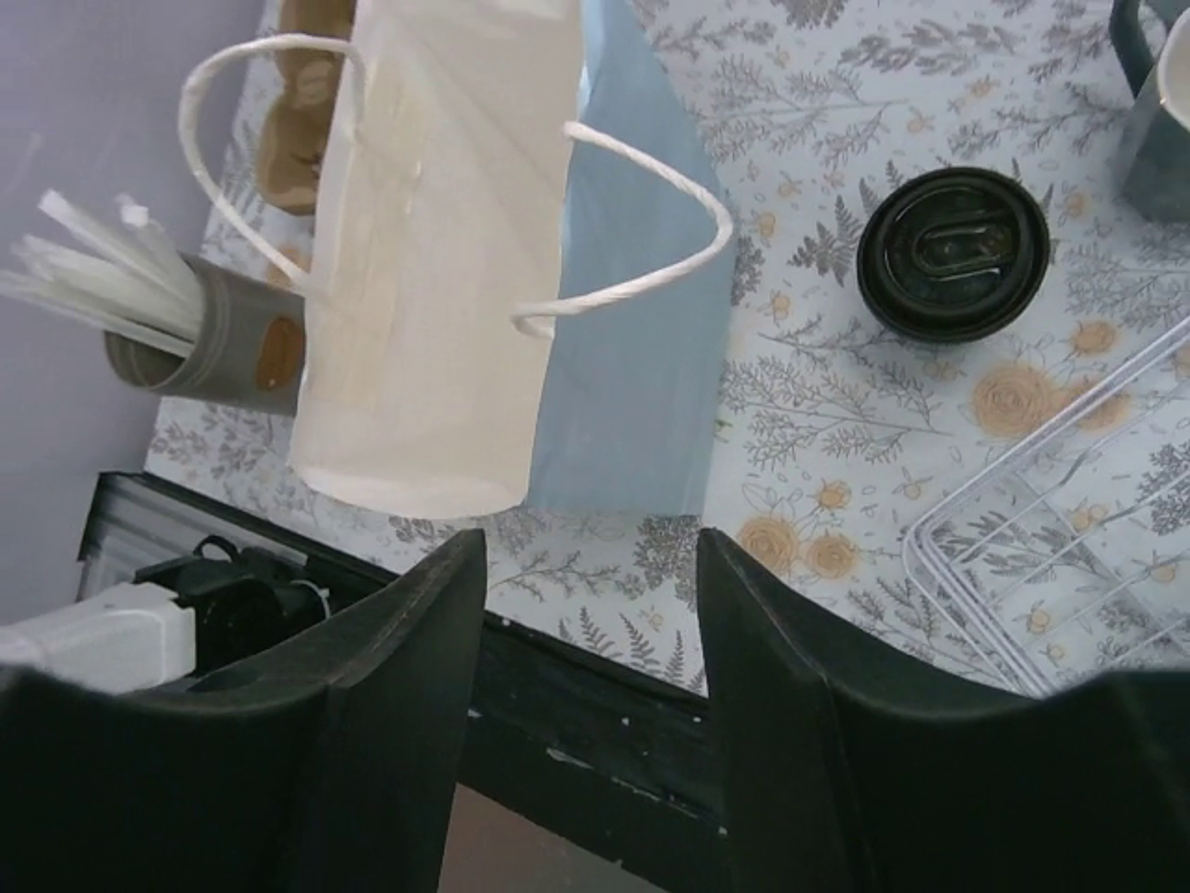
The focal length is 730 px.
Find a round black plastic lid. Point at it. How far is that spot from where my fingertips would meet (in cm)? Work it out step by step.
Where the fingertips would meet: pixel (588, 549), depth ≈ 14.9 cm
Round black plastic lid: pixel (952, 252), depth ≈ 35.8 cm
Ahead = object depth - fingertip depth = 35.8 - 14.9 = 20.9 cm
Right of the fingertips ≈ 17.8 cm
Down from the fingertips ≈ -11.9 cm
Total distance = sqrt(ahead^2 + right^2 + down^2) = sqrt(20.9^2 + 17.8^2 + (-11.9)^2) = 29.9 cm
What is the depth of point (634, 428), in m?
0.352
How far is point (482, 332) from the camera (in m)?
0.278
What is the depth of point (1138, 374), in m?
0.410
